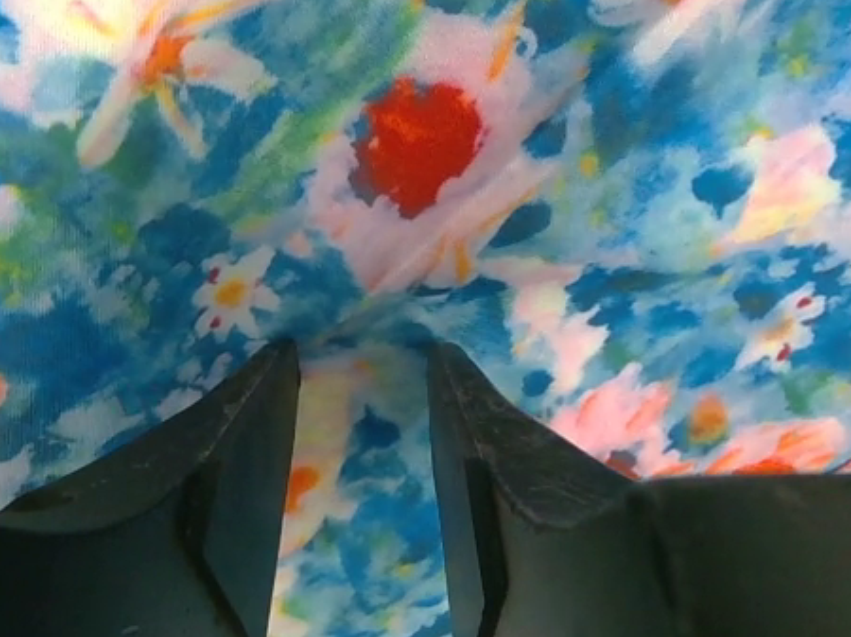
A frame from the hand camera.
1. How far does the cloth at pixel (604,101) sit from the gripper fingertips in inches? Number only.
2.6
